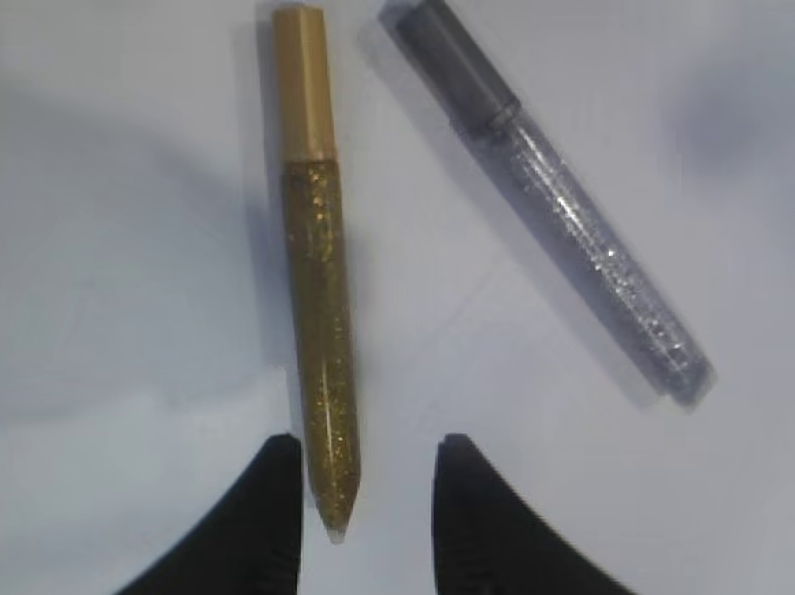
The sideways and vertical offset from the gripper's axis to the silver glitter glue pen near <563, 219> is 1.9 in right and 1.3 in up.
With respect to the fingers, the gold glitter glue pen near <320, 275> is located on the left.
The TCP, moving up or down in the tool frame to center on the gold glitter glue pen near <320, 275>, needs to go 0.9 in up.
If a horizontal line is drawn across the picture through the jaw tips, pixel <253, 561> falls below it.
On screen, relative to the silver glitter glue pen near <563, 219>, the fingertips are lower.
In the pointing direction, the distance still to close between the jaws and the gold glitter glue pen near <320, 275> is 2.0 in.
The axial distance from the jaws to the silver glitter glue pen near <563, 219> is 2.6 in.
